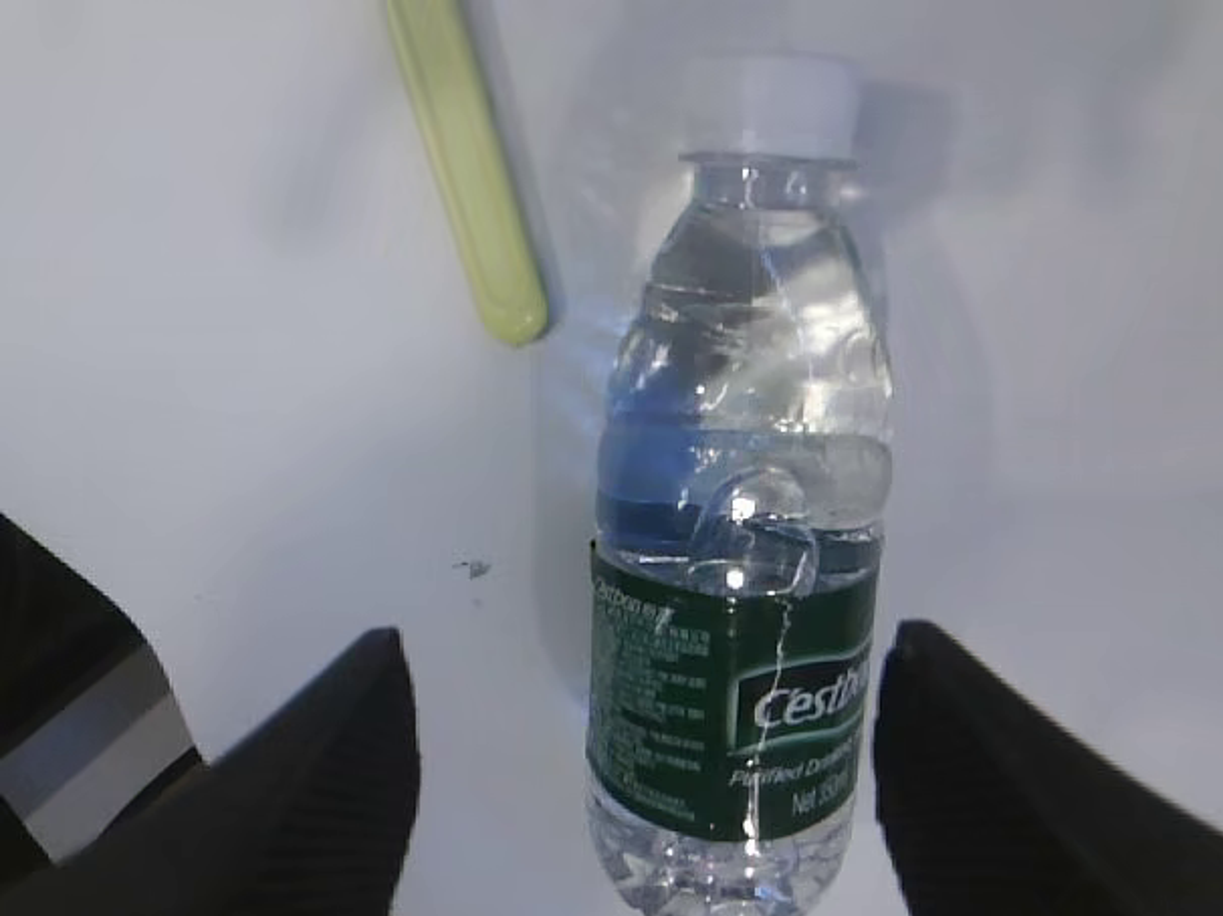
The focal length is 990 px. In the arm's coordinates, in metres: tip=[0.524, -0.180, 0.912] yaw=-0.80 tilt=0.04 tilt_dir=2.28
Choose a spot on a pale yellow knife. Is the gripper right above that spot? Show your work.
Pale yellow knife: pixel (487, 220)
Where the gripper would land: (646, 423)
Error right in the image ≈ -0.035 m
Error up in the image ≈ 0.030 m
Image right, in the arm's axes = (cos(yaw), sin(yaw)) = (cos(-0.80), sin(-0.80)) = (0.697, -0.717)
Image up, in the arm's axes = (-sin(yaw), cos(yaw)) = (0.717, 0.697)
Move = error right × image right + error up × image up = -0.035 × (0.697, -0.717) + 0.030 × (0.717, 0.697) = (-0.003, 0.046) m
Goal = tip + move = (0.524, -0.180) + (-0.003, 0.046) = (0.521, -0.134) m
Length of the move = √((-0.003)² + 0.046²) = 0.046 m
Lined up (within 0.02 m)? 0.046 ≥ 0.02, so no
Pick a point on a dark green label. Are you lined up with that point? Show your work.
Dark green label: pixel (729, 701)
Where the gripper would land: (646, 423)
Error right in the image ≈ 0.016 m
Error up in the image ≈ -0.049 m
Image right, in the arm's axes = (cos(yaw), sin(yaw)) = (cos(-0.80), sin(-0.80)) = (0.697, -0.717)
Image up, in the arm's axes = (-sin(yaw), cos(yaw)) = (0.717, 0.697)
Move = error right × image right + error up × image up = 0.016 × (0.697, -0.717) + (-0.049) × (0.717, 0.697) = (-0.024, -0.046) m
Goal = tip + move = (0.524, -0.180) + (-0.024, -0.046) = (0.500, -0.226) m
Length of the move = √((-0.024)² + (-0.046)²) = 0.052 m
Lined up (within 0.02 m)? 0.052 ≥ 0.02, so no
